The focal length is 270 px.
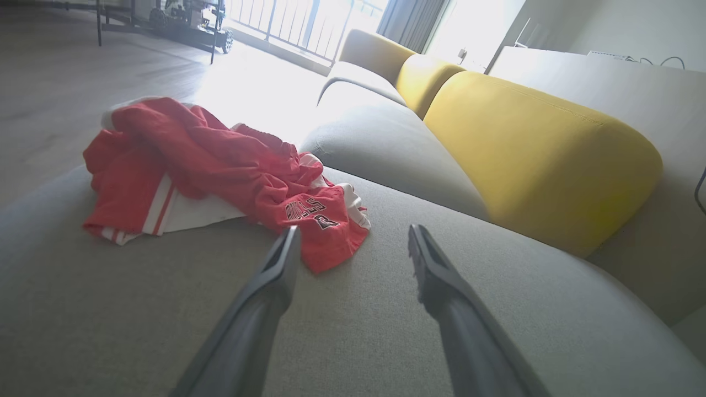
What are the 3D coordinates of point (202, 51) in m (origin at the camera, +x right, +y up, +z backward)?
(-1.340, 1.401, -2.309)

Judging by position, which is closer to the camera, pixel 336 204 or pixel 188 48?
pixel 336 204

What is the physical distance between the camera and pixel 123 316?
18.7 cm

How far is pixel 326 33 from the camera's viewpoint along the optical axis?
350.2 cm

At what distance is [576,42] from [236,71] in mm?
2348

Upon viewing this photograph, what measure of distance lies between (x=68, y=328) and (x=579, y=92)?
59.76 inches

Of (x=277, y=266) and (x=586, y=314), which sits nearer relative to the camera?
(x=277, y=266)

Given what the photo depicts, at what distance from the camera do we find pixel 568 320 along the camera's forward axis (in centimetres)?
37.3

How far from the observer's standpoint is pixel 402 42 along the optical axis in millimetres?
3401

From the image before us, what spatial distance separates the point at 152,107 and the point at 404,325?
0.34 m

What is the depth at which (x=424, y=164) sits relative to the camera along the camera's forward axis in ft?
2.59

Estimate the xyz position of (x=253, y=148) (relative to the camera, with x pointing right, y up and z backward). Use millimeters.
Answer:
(-106, 66, -283)

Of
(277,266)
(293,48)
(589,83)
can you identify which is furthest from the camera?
(293,48)

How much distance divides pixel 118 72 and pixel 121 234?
1.73m

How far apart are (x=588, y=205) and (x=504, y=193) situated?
0.21 meters

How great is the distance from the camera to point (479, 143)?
3.347ft

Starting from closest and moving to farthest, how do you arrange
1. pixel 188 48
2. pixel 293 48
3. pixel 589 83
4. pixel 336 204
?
1. pixel 336 204
2. pixel 589 83
3. pixel 188 48
4. pixel 293 48

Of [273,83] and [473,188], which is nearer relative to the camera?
[473,188]

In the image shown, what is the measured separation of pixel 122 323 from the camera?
184 mm

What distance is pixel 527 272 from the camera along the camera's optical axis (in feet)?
1.42

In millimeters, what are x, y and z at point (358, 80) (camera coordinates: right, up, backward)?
(24, 859, -1766)

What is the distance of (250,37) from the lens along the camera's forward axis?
3370 mm

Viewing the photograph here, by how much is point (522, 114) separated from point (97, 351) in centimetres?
107.2
